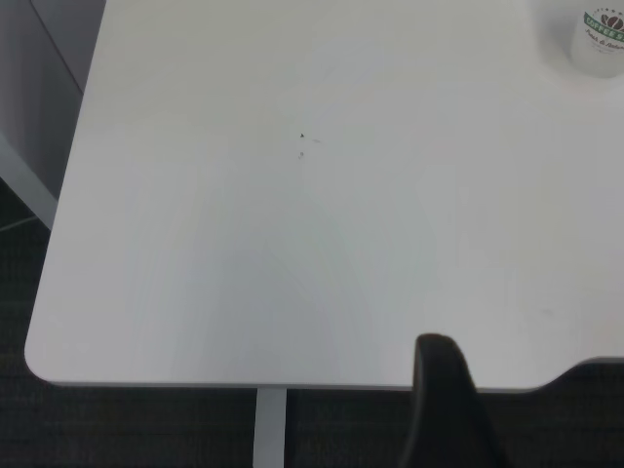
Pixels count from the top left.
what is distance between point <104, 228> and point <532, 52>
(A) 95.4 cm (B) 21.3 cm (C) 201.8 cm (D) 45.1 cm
(D)
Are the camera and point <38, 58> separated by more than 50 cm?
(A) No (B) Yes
(B)
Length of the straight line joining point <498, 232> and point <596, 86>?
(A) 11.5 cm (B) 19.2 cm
(B)
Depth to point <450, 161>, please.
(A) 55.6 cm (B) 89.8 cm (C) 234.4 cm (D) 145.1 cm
(A)
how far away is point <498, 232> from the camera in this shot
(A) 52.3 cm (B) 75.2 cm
(A)
